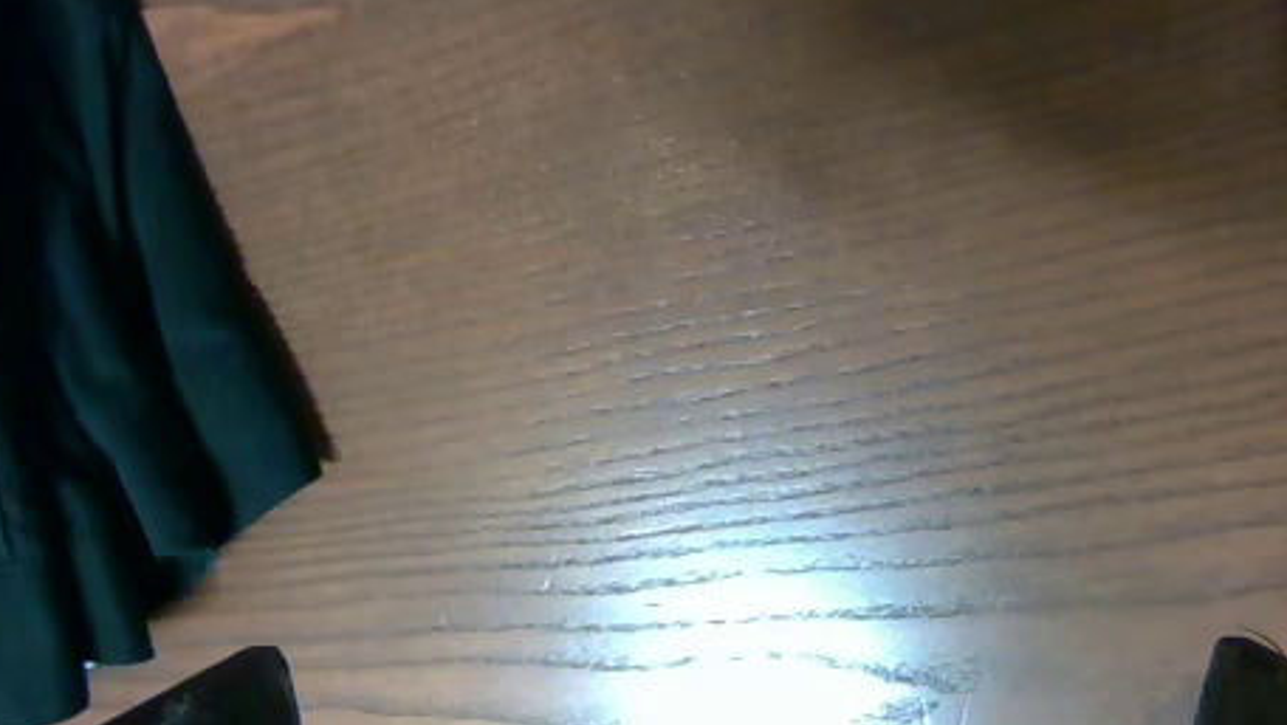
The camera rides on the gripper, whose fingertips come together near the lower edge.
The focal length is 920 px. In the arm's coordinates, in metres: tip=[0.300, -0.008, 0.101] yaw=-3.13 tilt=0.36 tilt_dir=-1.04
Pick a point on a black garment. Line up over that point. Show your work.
Black garment: at (80, 433)
Where the gripper would land: (835, 480)
Error right in the image: about -0.205 m
Error up in the image: about 0.003 m
Image right, in the arm's axes = (cos(yaw), sin(yaw)) = (cos(-3.13), sin(-3.13)) = (-1.000, -0.012)
Image up, in the arm's axes = (-sin(yaw), cos(yaw)) = (0.012, -1.000)
Move = error right * image right + error up * image up = -0.205 * (-1.000, -0.012) + 0.003 * (0.012, -1.000) = (0.205, -0.001) m
New position = tip + move = (0.300, -0.008) + (0.205, -0.001) = (0.505, -0.009) m
Distance to move = sqrt(0.205^2 + (-0.001)^2) = 0.205 m
Lined up to begin with (within 0.02 m)? 0.205 >= 0.02, so no
